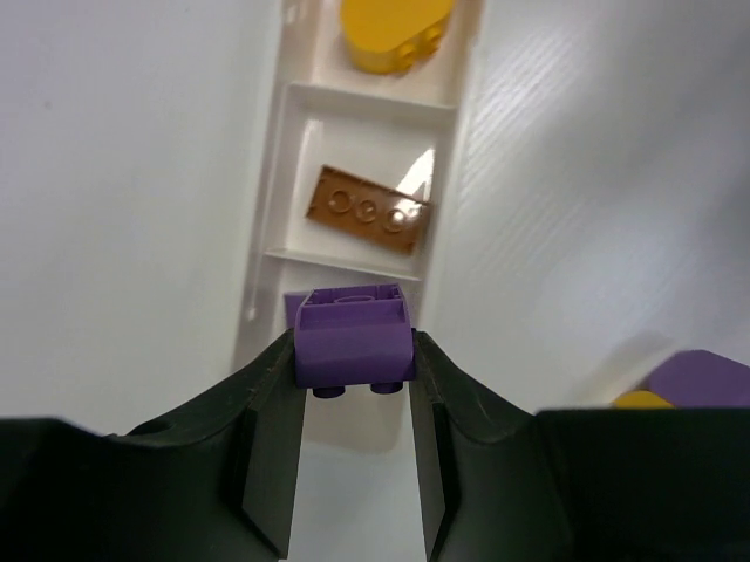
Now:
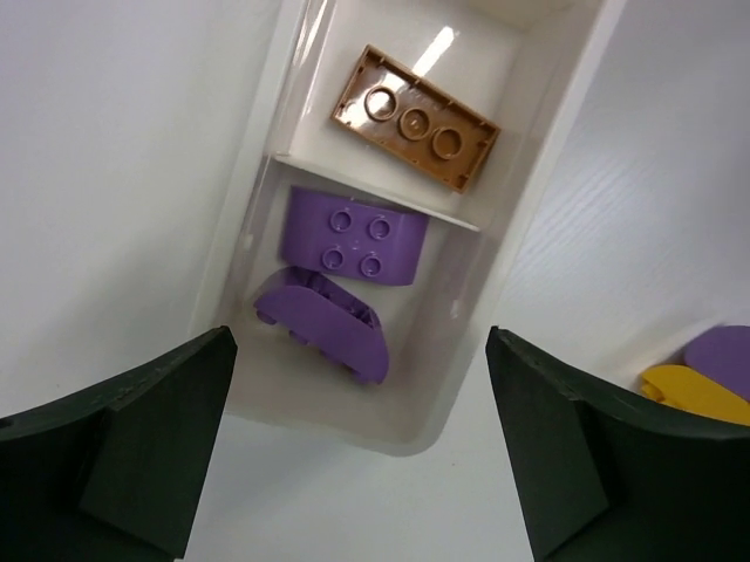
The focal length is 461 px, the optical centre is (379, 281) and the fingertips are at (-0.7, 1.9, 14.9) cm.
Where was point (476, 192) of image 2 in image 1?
[422, 252]
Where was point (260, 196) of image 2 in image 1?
[262, 280]
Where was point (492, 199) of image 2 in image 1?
[427, 255]
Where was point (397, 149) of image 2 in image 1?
[359, 231]
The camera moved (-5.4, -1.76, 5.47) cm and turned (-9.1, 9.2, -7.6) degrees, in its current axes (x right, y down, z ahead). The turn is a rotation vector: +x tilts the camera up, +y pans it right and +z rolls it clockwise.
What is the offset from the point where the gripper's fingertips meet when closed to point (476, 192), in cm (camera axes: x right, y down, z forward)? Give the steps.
In image 1: (422, 252)
Lens distortion: small
Without the rotation = (422, 252) rotated by (9.1, -9.2, 7.6) degrees = (356, 179)
Parallax in x = 356 − 476 = -120 px
Pixels from centre = 356 − 379 = -23 px
Depth = (focal length × move right − pixels from centre × move ahead) / parallax = (461 × (-5.4) − (-23) × 5.47) / (-120) = (-2489.4 − (-125.81)) / (-120) = -2363.59 / (-120) = 19.7 cm
Right of the camera = (x − centre x) × depth / focal length = (476 − 379) × 19.7 / 461 = 4.1 cm
Down from the camera = (y − centre y) × depth / focal length = (192 − 281) × 19.7 / 461 = -3.8 cm
Offset = (right, down, depth) − fingertips = (4.1, -3.8, 19.7) − (-0.7, 1.9, 14.9) = (4.8, -5.7, 4.8) cm
Between the fingers? no
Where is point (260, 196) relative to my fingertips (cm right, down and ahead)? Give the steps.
In image 1: (262, 280)
Lens distortion: small
Without the rotation = (262, 280) rotated by (9.1, -9.2, 7.6) degrees = (183, 182)
Parallax in x = 183 − 260 = -77 px
Pixels from centre = 183 − 379 = -196 px
Depth = (focal length × move right − pixels from centre × move ahead) / parallax = (461 × (-5.4) − (-196) × 5.47) / (-77) = (-2489.4 − (-1072.12)) / (-77) = -1417.28 / (-77) = 18.4 cm
Right of the camera = (x − centre x) × depth / focal length = (260 − 379) × 18.4 / 461 = -4.7 cm
Down from the camera = (y − centre y) × depth / focal length = (196 − 281) × 18.4 / 461 = -3.4 cm
Offset = (right, down, depth) − fingertips = (-4.7, -3.4, 18.4) − (-0.7, 1.9, 14.9) = (-4.0, -5.3, 3.5) cm
Between the fingers? no
